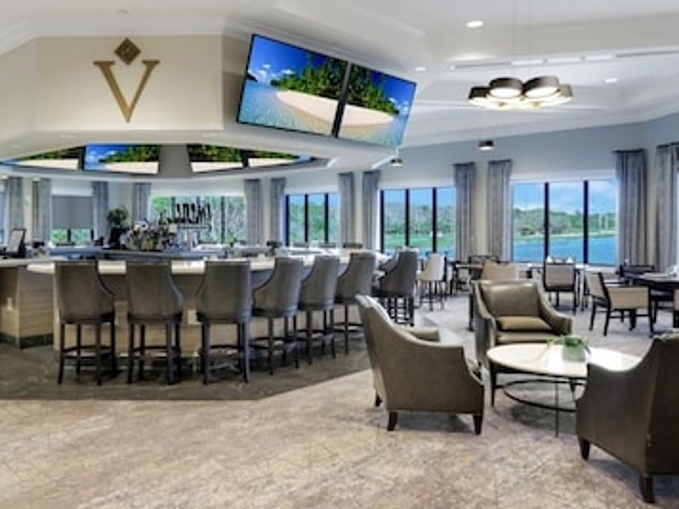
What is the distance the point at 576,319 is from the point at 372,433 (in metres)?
6.78

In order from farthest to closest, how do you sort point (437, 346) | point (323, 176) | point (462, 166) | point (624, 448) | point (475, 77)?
point (323, 176), point (462, 166), point (475, 77), point (437, 346), point (624, 448)

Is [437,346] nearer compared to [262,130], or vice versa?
[437,346]

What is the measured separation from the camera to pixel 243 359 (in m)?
5.87

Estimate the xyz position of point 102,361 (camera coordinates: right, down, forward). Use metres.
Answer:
(-2.41, 1.07, 5.95)

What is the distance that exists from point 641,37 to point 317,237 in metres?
10.2

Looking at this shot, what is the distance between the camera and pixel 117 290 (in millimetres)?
5959

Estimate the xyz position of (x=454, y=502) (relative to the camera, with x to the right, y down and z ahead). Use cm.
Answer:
(60, 132, 344)

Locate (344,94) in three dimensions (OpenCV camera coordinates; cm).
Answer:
(4, -181, 671)

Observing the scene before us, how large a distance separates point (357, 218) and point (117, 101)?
9.60 metres

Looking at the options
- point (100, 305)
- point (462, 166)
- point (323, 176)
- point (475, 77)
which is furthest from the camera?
point (323, 176)

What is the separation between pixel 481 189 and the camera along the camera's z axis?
42.6ft

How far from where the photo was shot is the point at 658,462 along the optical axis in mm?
3545

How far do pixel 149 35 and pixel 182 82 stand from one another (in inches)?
21.8

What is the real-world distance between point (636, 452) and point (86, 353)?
513cm

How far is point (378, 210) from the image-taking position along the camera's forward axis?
14639 mm

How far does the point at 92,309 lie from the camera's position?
533cm

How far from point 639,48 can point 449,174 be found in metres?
6.59

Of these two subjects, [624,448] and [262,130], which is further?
[262,130]

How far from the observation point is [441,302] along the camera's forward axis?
37.3 ft

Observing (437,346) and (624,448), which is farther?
(437,346)

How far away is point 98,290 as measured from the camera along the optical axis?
5336 mm

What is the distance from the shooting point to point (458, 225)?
1318 cm
